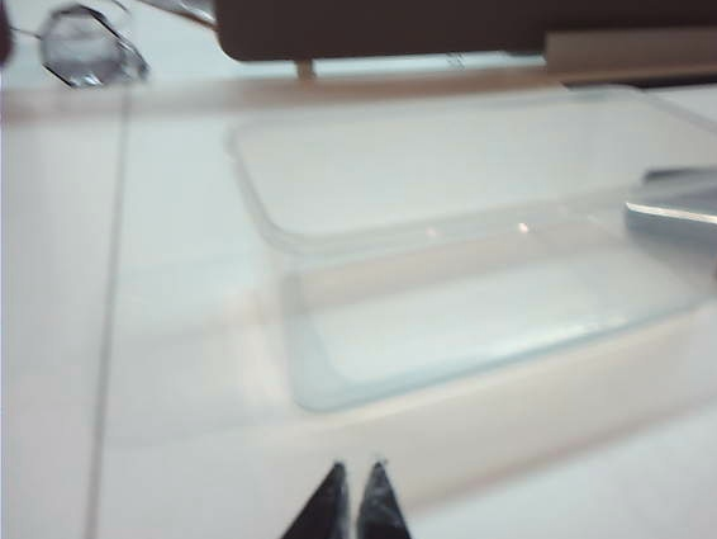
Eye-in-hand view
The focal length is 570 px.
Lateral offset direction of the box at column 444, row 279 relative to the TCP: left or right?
Right

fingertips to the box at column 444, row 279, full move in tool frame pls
Right 2.5 cm, down 11.9 cm, forward 25.9 cm

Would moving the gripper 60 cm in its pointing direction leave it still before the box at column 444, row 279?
No

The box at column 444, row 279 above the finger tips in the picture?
Yes

